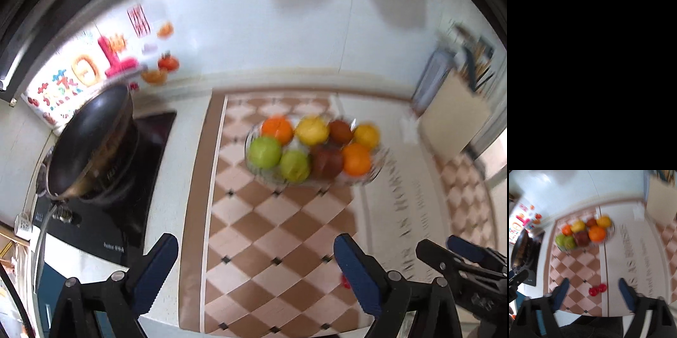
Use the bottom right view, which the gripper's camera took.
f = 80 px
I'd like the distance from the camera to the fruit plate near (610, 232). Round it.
0.32 metres
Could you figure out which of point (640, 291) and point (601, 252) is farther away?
point (601, 252)
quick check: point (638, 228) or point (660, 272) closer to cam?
point (660, 272)
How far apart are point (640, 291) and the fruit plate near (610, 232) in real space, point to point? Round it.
0.26 metres
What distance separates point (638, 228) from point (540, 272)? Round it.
0.57 metres
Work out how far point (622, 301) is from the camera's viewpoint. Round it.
0.23 metres
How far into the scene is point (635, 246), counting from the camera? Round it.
0.28 metres
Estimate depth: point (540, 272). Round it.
0.40 metres
